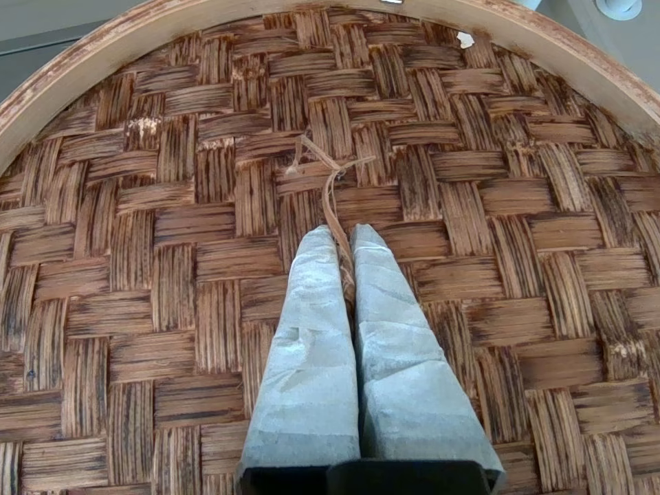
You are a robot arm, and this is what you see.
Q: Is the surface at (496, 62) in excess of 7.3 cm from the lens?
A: Yes
